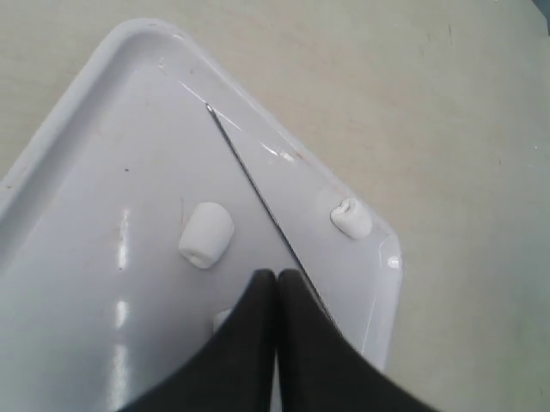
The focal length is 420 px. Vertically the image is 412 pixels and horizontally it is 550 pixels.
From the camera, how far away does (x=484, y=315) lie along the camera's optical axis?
17.48 inches

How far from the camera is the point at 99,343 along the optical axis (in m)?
0.174

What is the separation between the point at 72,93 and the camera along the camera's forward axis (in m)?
0.170

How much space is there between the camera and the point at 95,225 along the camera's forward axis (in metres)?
0.178

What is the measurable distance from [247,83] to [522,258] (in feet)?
1.539

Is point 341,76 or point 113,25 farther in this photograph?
point 341,76

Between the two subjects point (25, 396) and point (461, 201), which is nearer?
point (25, 396)

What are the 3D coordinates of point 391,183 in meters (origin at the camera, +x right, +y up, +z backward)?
(0.096, 0.002, -0.346)

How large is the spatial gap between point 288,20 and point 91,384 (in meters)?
0.232

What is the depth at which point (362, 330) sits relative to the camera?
0.952 ft

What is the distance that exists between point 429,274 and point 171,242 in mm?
258

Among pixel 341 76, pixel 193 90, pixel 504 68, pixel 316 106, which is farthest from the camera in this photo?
pixel 504 68

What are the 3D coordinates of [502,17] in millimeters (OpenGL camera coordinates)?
(316, 233, -590)

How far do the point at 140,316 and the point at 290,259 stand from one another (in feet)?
0.313

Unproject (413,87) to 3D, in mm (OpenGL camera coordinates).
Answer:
(129, 90, -390)

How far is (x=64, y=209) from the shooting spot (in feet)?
0.561

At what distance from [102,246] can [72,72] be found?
0.074 meters

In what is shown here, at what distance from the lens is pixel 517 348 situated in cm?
50.0

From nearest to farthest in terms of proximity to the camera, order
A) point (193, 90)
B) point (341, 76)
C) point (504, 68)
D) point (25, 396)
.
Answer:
point (25, 396) < point (193, 90) < point (341, 76) < point (504, 68)

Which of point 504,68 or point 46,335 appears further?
point 504,68

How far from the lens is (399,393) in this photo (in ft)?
0.210

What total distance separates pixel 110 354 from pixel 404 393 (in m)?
0.147

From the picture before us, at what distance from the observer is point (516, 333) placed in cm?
50.1
